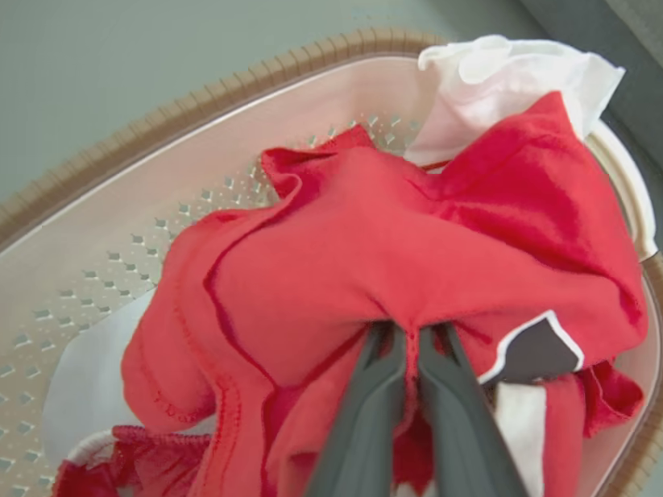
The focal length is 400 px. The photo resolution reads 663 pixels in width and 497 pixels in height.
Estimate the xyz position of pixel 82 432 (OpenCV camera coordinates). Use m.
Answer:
(-0.129, 0.096, 0.218)

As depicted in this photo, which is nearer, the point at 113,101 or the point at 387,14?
the point at 113,101

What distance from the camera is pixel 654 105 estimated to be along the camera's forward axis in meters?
0.27

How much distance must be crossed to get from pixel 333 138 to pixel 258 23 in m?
0.21

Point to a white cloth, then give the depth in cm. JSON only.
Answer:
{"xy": [516, 73], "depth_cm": 15.1}

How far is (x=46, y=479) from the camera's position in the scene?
0.20 metres

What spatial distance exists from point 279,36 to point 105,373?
1.015 ft

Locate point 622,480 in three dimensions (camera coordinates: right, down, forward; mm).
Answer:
(109, 88, 123)

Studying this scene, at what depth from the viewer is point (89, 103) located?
34.8 centimetres

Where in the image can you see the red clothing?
[371,250]

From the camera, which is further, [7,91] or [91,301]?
[7,91]

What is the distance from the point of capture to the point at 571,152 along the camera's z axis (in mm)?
117

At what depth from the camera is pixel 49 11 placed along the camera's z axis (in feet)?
1.21

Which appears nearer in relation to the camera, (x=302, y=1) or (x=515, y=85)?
(x=515, y=85)

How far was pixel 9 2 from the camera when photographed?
36.9 cm

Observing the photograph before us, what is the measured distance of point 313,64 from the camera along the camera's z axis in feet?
0.65

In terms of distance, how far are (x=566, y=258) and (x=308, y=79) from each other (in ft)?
0.50

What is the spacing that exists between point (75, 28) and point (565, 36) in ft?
1.35

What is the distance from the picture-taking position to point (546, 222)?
116mm
